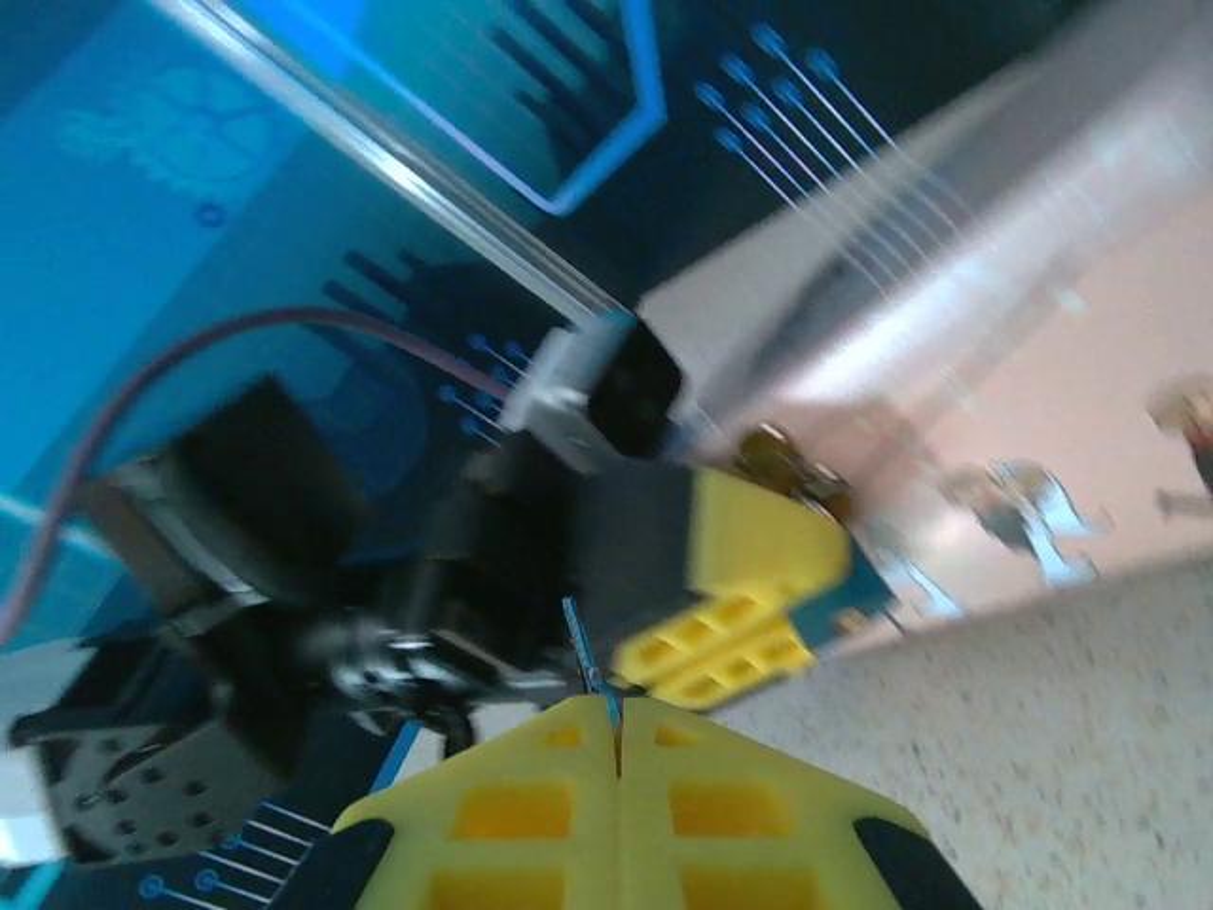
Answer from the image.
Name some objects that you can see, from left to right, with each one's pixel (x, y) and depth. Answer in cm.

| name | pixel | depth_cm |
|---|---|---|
| brass metal part | [768, 455] | 20.0 |
| brass metal part | [848, 622] | 17.4 |
| teal block | [865, 590] | 17.3 |

